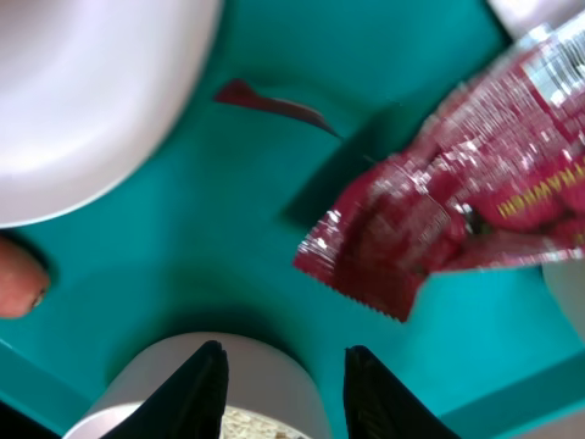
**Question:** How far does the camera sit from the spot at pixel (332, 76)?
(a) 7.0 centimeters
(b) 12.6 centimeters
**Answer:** b

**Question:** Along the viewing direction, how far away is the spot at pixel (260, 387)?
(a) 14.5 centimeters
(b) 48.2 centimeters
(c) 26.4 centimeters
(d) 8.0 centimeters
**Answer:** a

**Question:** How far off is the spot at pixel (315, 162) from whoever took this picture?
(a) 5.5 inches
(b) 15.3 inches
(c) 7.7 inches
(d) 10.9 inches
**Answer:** a

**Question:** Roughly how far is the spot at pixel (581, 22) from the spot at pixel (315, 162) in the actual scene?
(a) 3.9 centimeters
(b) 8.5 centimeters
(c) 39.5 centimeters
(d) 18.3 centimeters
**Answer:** b

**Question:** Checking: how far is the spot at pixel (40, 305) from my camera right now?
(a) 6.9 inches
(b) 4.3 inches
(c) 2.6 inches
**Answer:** a

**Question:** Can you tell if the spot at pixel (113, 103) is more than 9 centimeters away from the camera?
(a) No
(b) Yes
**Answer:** b

